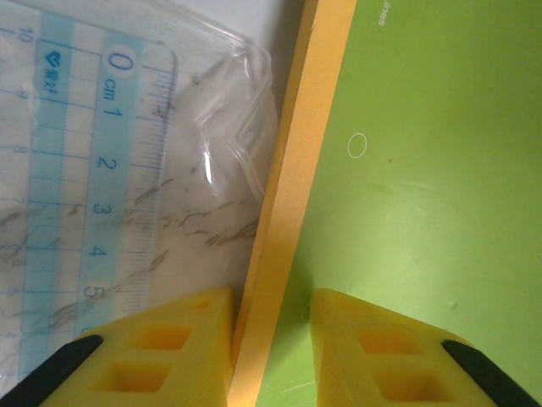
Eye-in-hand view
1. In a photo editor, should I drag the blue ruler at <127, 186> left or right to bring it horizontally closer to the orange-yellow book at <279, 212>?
right
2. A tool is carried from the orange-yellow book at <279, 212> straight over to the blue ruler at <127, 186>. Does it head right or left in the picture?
left
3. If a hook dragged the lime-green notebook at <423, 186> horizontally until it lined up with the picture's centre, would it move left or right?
left
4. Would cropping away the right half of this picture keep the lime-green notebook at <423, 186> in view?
no
